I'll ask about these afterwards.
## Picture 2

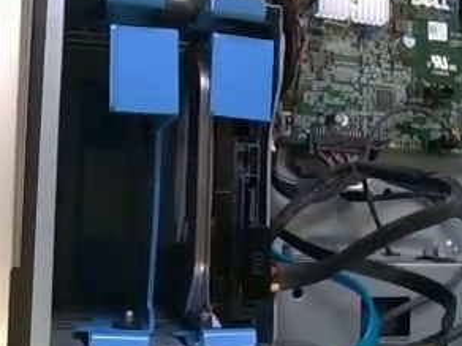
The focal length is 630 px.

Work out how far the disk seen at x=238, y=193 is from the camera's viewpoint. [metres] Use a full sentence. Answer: The image puts the disk seen at x=238, y=193 at a depth of 0.199 metres.
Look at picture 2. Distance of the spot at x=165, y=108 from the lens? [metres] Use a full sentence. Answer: Seen from the camera, the spot at x=165, y=108 lies at a depth of 0.191 metres.
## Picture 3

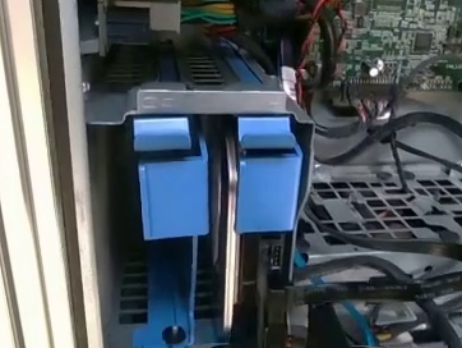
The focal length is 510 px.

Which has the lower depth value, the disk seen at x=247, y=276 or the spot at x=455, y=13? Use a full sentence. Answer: The nearer to the camera, of the disk seen at x=247, y=276 and the spot at x=455, y=13, is the disk seen at x=247, y=276.
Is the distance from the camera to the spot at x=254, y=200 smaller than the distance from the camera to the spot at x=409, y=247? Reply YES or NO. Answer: YES
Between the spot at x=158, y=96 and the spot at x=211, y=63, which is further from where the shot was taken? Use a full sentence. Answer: Between the spot at x=211, y=63 and the spot at x=158, y=96, the greater distance from the camera belongs to the spot at x=211, y=63.
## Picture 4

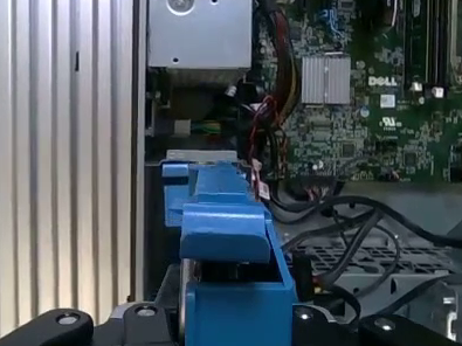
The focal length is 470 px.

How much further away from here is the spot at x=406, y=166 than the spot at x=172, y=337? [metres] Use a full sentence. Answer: Seen from the camera, the spot at x=406, y=166 lies further off than the spot at x=172, y=337 by about 0.336 metres.
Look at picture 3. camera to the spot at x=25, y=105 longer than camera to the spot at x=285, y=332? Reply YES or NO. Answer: YES
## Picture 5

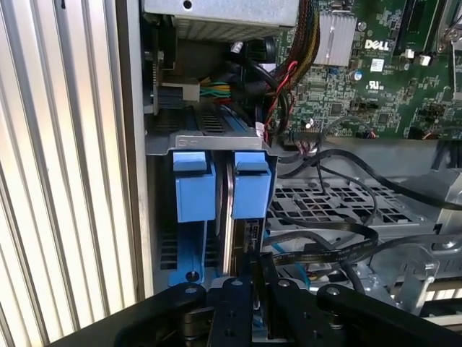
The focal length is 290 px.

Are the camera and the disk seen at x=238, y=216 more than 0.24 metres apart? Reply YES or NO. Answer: NO
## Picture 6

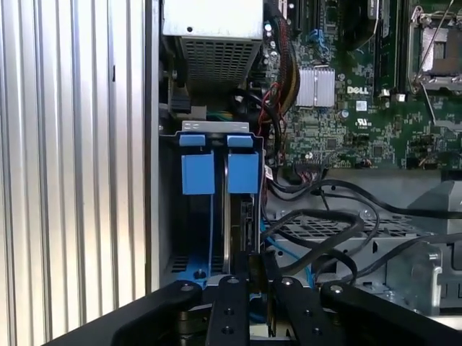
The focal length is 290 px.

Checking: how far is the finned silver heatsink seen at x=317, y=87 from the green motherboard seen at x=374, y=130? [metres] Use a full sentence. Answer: Measured point to point, the finned silver heatsink seen at x=317, y=87 and the green motherboard seen at x=374, y=130 are 0.088 metres apart.
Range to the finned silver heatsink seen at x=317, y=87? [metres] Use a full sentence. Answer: The z-distance from the camera to the finned silver heatsink seen at x=317, y=87 is 0.320 metres.
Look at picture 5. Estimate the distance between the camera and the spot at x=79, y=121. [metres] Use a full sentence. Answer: Along the camera's viewing axis, the spot at x=79, y=121 is 0.275 metres out.
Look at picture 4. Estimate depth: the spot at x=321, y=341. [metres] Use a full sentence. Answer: In camera coordinates, the spot at x=321, y=341 has a depth of 0.111 metres.
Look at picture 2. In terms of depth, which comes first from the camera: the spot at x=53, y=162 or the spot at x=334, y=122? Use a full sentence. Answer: For the spot at x=53, y=162 versus the spot at x=334, y=122, closer to the camera is the spot at x=53, y=162.
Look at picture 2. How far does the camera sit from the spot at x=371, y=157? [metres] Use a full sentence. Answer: The estimated depth of the spot at x=371, y=157 from the camera is 0.360 metres.
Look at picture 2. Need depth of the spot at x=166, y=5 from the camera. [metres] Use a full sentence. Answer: The spot at x=166, y=5 is at a depth of 0.195 metres.
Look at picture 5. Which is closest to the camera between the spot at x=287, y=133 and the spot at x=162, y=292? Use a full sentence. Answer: Between the spot at x=162, y=292 and the spot at x=287, y=133, the nearer to the camera turns out to be the spot at x=162, y=292.
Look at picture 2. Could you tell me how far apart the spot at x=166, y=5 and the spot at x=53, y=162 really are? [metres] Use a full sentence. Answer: A string stretched from the spot at x=166, y=5 to the spot at x=53, y=162 would measure 0.061 metres.
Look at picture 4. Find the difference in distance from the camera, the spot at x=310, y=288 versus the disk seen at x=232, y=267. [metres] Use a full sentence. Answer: Compared with the disk seen at x=232, y=267, the spot at x=310, y=288 is farther from the lens by 0.132 metres.
